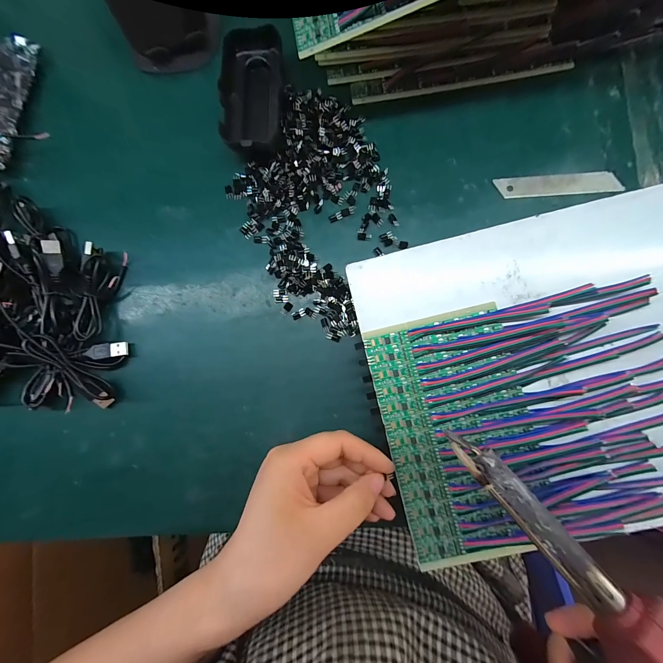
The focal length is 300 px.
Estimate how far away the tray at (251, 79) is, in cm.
27.7
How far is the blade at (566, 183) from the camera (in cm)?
25.8
